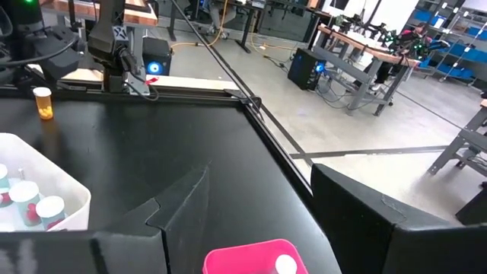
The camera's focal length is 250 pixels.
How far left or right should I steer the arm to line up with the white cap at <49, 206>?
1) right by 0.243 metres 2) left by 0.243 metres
2
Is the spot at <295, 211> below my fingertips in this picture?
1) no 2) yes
2
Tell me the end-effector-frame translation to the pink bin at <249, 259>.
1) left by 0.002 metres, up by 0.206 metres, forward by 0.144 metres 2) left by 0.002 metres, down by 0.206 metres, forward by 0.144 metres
2
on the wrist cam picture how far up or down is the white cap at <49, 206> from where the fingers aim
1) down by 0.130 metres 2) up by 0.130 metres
1
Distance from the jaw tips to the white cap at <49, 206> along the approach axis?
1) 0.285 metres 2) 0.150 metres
2
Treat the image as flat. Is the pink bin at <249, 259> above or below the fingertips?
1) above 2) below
2
